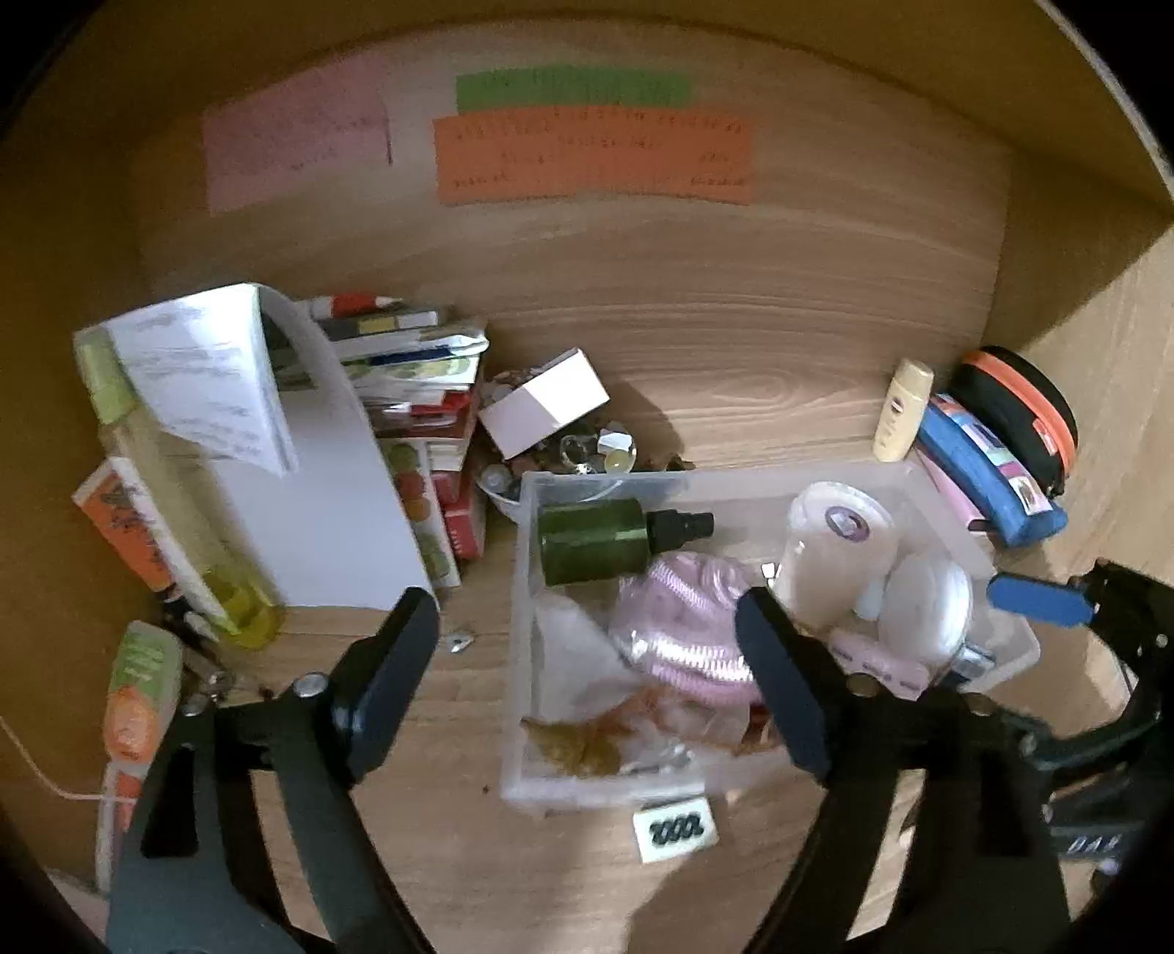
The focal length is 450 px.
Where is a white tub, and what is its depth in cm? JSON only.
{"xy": [837, 551], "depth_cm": 19.9}
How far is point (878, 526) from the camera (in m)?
0.212
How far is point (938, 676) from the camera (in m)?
0.166
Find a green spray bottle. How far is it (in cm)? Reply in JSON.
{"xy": [594, 539], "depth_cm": 21.5}
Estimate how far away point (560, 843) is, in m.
0.151
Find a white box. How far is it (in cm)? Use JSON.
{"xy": [547, 400], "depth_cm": 25.4}
